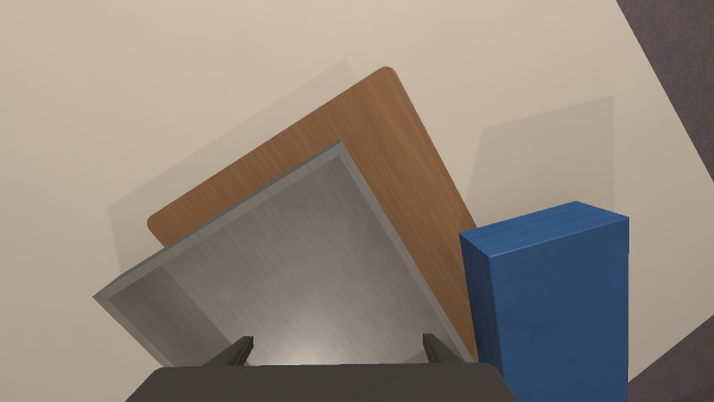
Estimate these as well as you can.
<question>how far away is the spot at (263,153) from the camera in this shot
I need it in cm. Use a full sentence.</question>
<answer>From the lens, the spot at (263,153) is about 23.1 centimetres away.</answer>
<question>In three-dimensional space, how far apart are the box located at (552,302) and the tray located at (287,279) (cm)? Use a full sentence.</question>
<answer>Going straight from the box located at (552,302) to the tray located at (287,279) covers 20.8 centimetres.</answer>
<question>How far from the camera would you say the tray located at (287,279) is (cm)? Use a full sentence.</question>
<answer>From the lens, the tray located at (287,279) is about 25.5 centimetres away.</answer>
